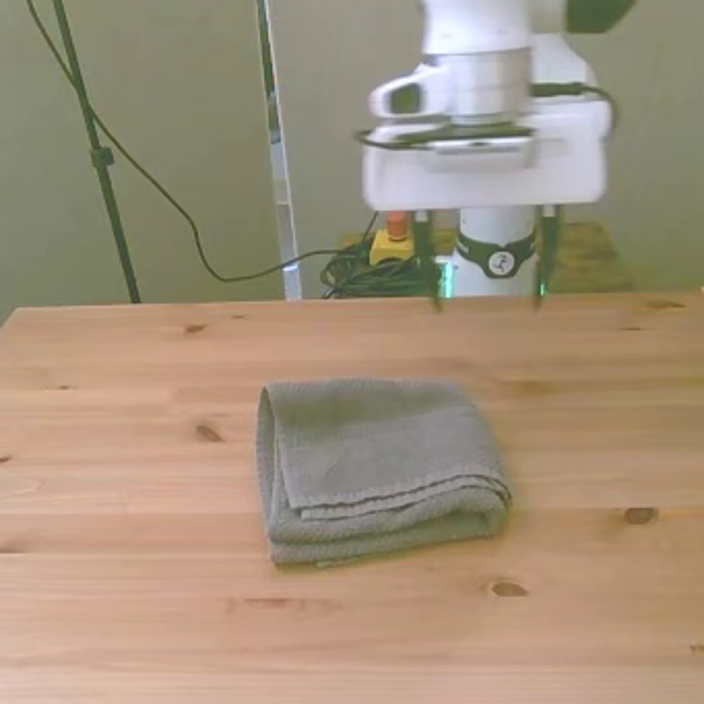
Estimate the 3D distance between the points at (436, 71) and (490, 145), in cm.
7.7
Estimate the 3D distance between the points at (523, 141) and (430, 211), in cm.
9.9
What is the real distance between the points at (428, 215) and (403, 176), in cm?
4.2
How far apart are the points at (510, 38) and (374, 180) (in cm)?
16.0
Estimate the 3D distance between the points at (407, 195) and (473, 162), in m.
0.063
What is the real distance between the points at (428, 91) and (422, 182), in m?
0.079
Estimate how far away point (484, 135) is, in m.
0.657
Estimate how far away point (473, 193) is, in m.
0.691
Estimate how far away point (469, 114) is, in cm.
64.0
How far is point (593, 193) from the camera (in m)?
0.675
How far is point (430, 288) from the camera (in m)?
0.742
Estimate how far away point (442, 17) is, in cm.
62.3
